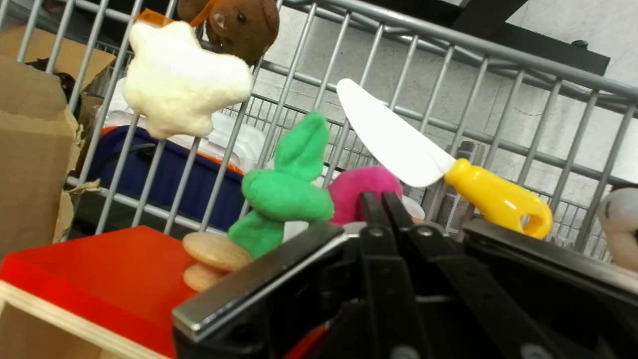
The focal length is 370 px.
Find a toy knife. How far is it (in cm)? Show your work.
Position in the image: (406, 152)
Edges: (343, 110), (546, 236)
Apparent size = sqrt((546 - 343)^2 + (236 - 110)^2) = 239 px
Real size ≈ 12.2 cm
Depth = focal length * real size / apparent size = 370 * 12.2 / 239 = 18.9 cm
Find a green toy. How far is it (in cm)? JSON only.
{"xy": [282, 196], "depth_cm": 15.7}
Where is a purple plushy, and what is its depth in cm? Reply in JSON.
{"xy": [366, 178], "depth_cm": 18.3}
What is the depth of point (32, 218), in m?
0.207
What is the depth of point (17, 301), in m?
0.121
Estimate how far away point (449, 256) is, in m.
0.112
